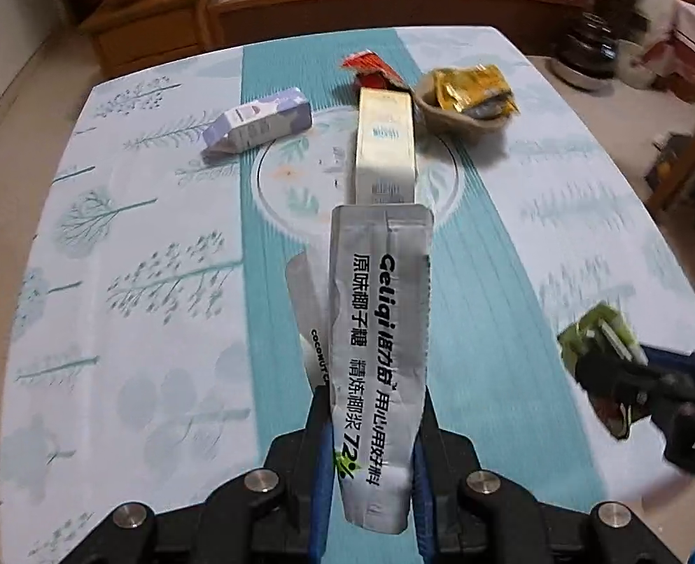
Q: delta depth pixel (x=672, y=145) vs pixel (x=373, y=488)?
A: 104.0cm
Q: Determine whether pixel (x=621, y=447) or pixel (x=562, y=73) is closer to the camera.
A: Pixel (x=621, y=447)
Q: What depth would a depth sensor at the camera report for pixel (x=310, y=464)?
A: 8.2cm
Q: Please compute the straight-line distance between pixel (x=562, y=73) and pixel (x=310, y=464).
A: 209.5cm
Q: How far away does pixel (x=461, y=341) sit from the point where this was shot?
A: 30.5cm
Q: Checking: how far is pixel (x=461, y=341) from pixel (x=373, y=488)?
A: 22.5cm
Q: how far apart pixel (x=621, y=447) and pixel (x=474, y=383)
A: 12.7cm
